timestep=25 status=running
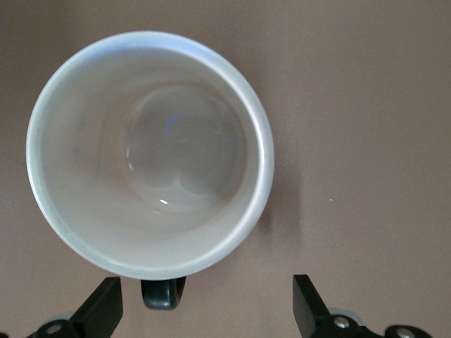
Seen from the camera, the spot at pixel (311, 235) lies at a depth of 20.2 centimetres.
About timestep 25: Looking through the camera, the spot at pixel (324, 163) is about 19.6 centimetres away.
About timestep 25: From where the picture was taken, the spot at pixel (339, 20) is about 18.7 centimetres away.
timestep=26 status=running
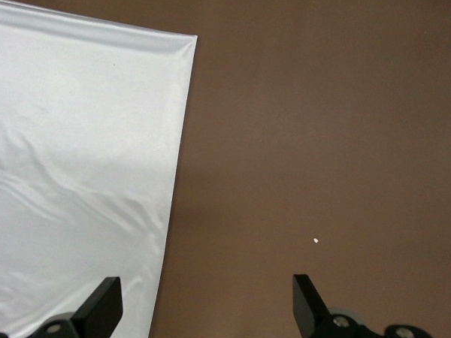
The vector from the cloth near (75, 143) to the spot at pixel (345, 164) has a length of 53.5 centimetres.
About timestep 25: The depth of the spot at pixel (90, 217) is 12.6 centimetres.
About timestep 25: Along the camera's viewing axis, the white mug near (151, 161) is 19.6 centimetres out.
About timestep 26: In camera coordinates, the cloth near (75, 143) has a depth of 57.0 centimetres.
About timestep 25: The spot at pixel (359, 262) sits 20.4 centimetres from the camera.
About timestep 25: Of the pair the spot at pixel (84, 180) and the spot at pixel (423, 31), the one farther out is the spot at pixel (423, 31).
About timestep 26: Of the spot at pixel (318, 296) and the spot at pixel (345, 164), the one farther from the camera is the spot at pixel (345, 164).
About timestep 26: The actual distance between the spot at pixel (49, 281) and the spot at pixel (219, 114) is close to 48.8 centimetres.
